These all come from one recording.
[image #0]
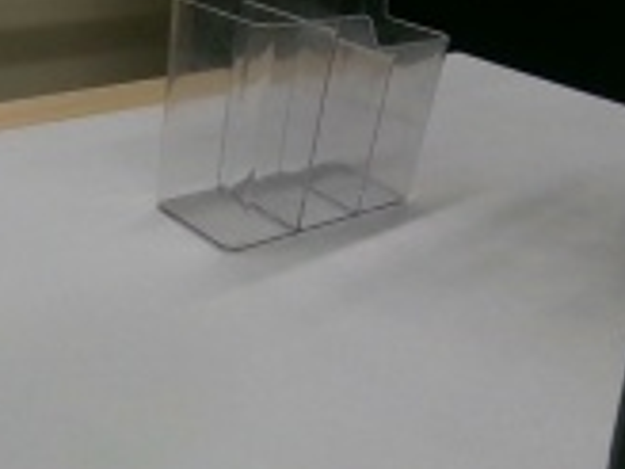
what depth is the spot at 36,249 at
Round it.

34 centimeters

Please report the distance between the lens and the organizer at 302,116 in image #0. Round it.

37 centimeters

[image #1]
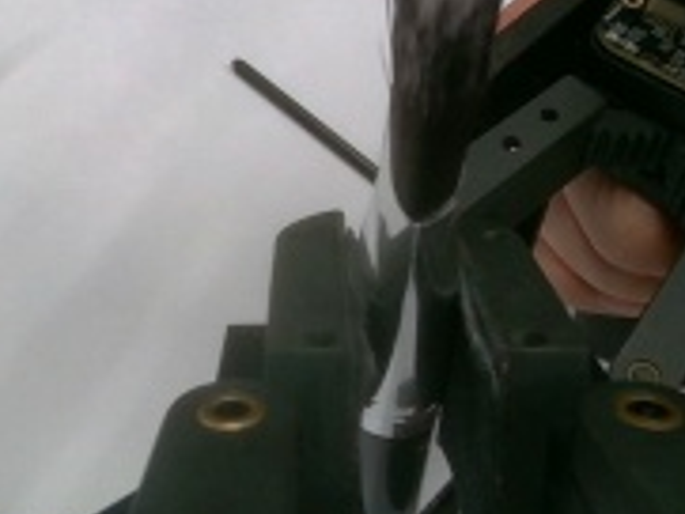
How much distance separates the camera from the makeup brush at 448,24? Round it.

7 centimeters

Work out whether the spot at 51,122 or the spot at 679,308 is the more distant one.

The spot at 51,122

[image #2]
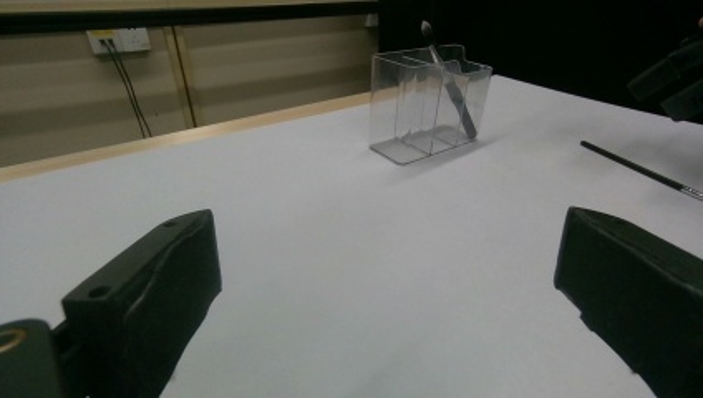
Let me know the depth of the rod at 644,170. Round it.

37 centimeters

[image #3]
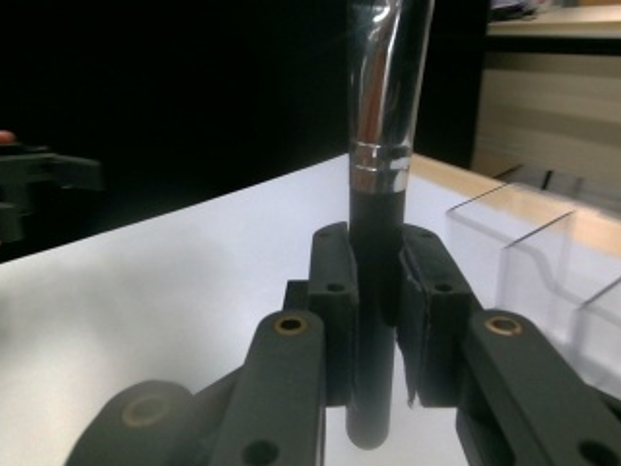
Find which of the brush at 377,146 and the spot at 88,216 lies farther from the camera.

The spot at 88,216

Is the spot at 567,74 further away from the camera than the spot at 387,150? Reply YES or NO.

YES

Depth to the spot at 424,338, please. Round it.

8 centimeters

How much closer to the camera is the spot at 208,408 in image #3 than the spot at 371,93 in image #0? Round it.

33 centimeters

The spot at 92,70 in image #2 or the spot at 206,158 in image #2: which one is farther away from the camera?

The spot at 92,70 in image #2

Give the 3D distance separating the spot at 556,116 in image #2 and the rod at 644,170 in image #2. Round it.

16 centimeters

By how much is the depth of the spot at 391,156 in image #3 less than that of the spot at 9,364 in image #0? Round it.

19 centimeters

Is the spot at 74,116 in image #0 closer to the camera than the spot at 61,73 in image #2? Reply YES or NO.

YES

